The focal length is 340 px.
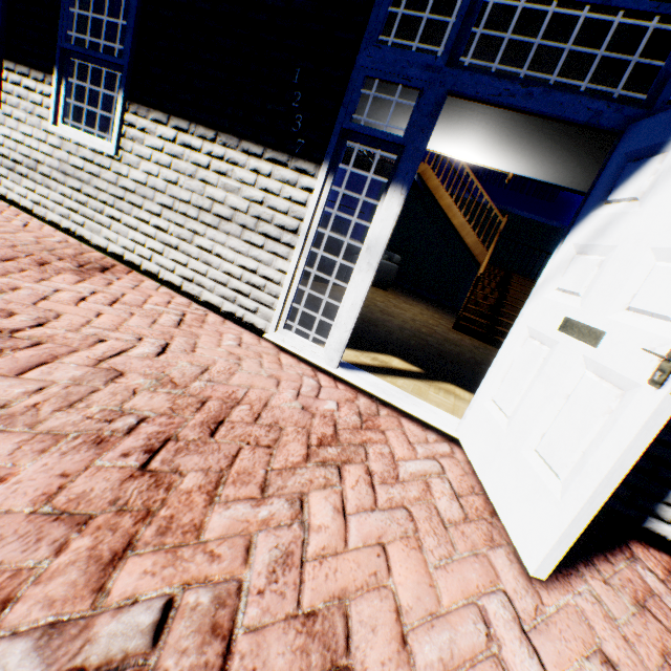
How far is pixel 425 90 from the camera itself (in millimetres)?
2320

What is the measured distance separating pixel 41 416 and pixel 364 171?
39.9ft

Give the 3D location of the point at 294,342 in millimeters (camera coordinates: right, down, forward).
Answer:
(-372, 61, 3014)

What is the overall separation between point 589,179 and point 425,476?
595cm

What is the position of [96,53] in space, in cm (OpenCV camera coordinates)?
(-232, -274, 327)

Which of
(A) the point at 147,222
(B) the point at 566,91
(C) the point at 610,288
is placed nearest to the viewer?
(C) the point at 610,288

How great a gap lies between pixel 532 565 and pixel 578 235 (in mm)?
1808

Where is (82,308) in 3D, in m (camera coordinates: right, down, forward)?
(-1.83, -0.19, 2.43)

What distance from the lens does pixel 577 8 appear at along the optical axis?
100 inches

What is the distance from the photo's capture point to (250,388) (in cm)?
229

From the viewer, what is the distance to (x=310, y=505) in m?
1.54

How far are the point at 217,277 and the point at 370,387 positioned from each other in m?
1.78

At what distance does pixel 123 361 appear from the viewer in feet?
6.64

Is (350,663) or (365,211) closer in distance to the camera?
(350,663)

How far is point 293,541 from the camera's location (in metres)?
1.34

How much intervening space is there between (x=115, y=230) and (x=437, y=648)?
14.0ft

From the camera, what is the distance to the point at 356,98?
8.16 ft

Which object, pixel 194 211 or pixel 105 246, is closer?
pixel 194 211

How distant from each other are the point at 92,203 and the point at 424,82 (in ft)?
11.6

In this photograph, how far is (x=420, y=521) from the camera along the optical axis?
1724 millimetres

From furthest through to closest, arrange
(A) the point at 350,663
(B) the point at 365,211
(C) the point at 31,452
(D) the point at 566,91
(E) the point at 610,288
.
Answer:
(B) the point at 365,211 → (D) the point at 566,91 → (E) the point at 610,288 → (C) the point at 31,452 → (A) the point at 350,663

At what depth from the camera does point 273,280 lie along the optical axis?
3.00 metres

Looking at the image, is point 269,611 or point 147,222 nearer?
point 269,611
